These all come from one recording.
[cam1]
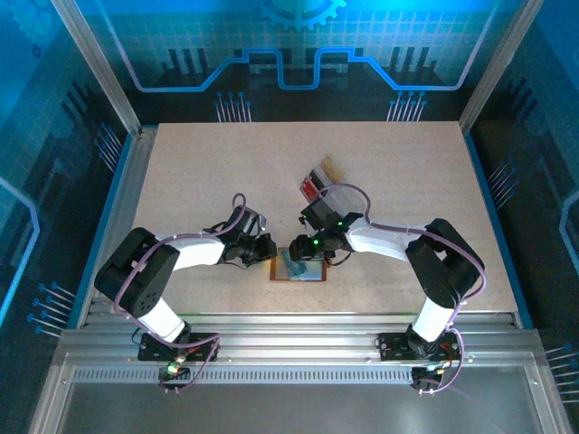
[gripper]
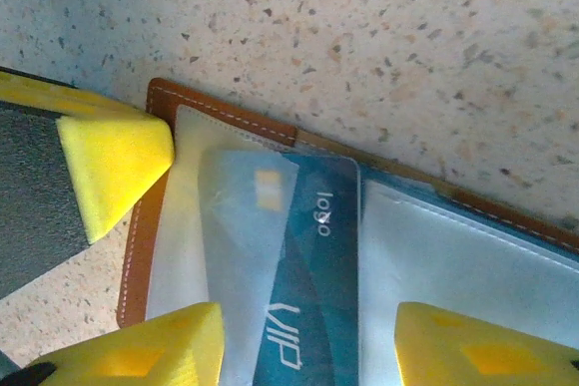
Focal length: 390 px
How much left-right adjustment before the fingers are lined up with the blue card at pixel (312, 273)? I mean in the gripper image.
0.1 cm to the right, more or less.

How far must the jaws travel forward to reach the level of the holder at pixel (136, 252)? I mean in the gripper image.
5.6 cm along the approach axis.

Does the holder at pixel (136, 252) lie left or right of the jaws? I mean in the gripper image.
That's left.

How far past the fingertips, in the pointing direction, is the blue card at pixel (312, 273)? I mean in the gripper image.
The blue card at pixel (312, 273) is 2.1 cm ahead.

